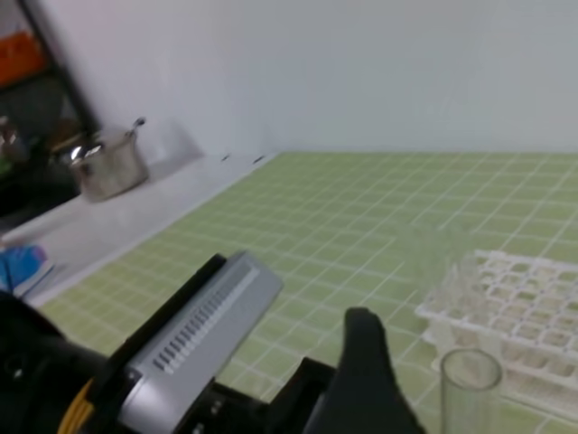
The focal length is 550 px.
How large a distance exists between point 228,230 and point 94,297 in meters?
0.245

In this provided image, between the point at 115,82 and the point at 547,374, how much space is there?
1558 millimetres

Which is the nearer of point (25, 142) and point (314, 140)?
point (314, 140)

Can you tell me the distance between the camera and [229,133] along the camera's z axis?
54.79 inches

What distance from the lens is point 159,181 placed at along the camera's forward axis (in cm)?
145.1

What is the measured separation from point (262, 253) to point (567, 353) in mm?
504

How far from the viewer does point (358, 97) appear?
1027 mm

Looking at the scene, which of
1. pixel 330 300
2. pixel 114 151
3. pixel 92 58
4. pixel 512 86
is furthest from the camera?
pixel 92 58

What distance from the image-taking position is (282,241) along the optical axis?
842 mm

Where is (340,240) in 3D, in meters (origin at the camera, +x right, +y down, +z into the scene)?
(0.086, 0.012, 0.782)

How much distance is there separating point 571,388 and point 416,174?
526mm

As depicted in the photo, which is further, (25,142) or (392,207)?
(25,142)

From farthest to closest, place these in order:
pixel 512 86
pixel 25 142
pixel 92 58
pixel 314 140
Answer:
pixel 25 142
pixel 92 58
pixel 314 140
pixel 512 86

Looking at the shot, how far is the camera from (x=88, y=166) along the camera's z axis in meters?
1.435

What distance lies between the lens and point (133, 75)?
1.583 metres

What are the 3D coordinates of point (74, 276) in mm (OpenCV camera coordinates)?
(-372, 79, 1003)

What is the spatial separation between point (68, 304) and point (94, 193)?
633mm

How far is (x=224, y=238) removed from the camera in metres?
0.927

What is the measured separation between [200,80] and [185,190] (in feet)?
0.929

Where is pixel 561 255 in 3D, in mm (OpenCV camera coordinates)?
(298, 24, 586)

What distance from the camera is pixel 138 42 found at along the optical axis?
4.803ft

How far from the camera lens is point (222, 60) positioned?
4.112 ft

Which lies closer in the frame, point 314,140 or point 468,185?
point 468,185
